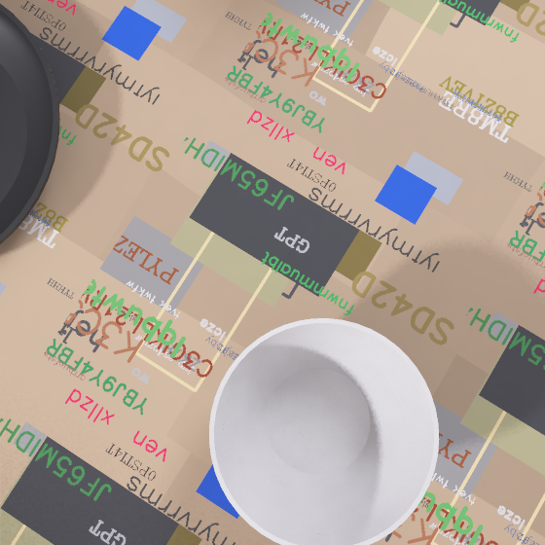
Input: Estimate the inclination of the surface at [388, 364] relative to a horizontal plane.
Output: 69 deg
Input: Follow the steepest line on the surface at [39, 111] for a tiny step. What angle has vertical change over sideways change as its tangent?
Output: 26 deg
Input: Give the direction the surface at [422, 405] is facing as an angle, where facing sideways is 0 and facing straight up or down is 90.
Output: 18 deg
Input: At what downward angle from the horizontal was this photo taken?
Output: 82 deg
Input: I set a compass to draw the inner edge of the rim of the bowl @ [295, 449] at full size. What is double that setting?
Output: 8 cm
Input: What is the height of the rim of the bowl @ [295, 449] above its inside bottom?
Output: 4 cm
